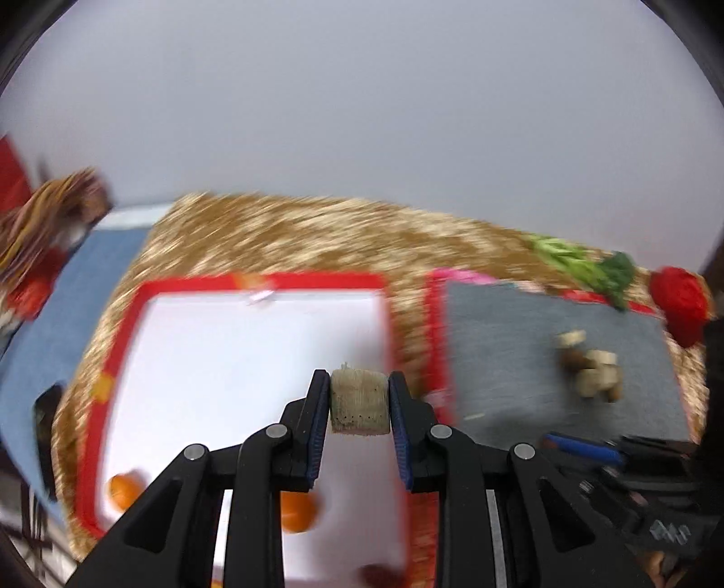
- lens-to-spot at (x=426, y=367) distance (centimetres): 21.6
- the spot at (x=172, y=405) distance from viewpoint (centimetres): 18.6
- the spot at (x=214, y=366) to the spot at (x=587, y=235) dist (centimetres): 55.1
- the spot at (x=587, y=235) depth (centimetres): 34.2
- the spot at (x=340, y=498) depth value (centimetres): 15.4
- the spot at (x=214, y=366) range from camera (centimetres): 21.2
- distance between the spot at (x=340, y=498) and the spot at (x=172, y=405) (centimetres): 15.4
